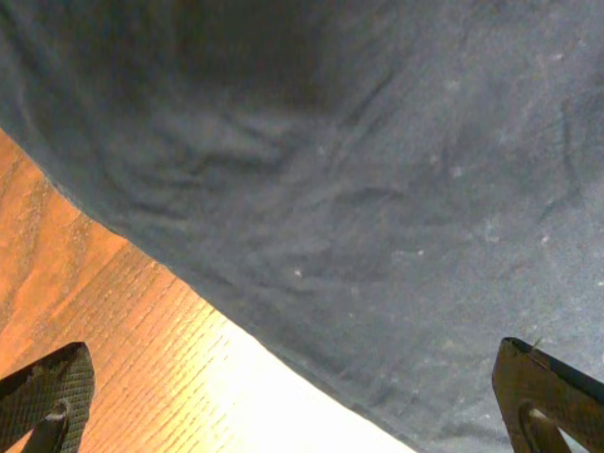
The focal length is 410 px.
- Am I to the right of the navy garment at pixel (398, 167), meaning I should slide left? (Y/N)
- N
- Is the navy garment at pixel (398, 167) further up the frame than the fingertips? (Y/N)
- Y
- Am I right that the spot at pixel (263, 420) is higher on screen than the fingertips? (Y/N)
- N
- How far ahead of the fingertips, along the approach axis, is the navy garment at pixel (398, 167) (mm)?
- 103 mm
